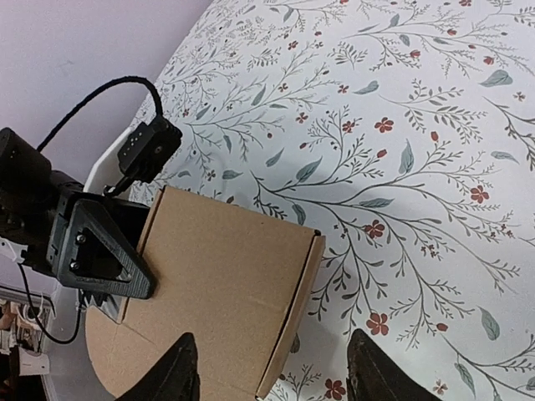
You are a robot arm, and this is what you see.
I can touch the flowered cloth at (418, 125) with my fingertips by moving 5.1 inches to the right, 2.1 inches up and 6.4 inches forward.
